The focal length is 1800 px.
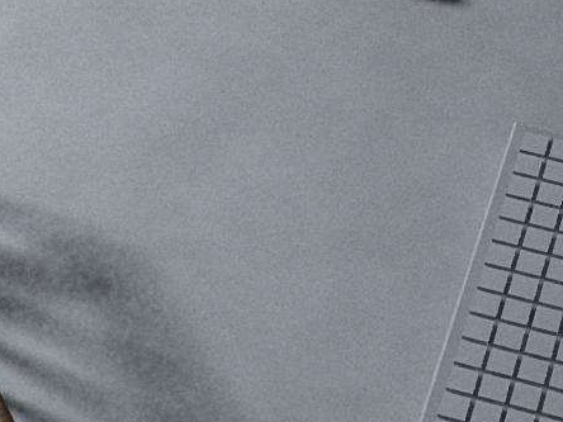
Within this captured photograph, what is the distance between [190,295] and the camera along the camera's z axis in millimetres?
1100

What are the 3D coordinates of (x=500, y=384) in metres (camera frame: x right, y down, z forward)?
(0.127, 0.101, 1.039)

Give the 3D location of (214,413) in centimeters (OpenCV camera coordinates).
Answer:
(-3.9, 11.8, 104.8)

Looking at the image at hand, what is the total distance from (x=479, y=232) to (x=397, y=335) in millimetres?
88

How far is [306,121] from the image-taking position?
3.898ft

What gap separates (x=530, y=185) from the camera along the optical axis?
44.55 inches

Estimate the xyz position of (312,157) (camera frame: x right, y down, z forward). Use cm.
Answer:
(2.0, -3.5, 116.9)

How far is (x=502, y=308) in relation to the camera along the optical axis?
107.6 centimetres

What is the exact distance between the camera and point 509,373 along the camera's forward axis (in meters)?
1.044

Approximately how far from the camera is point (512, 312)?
3.513 ft

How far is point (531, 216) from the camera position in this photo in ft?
3.663

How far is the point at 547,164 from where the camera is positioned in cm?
114.3

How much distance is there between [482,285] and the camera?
1083 millimetres
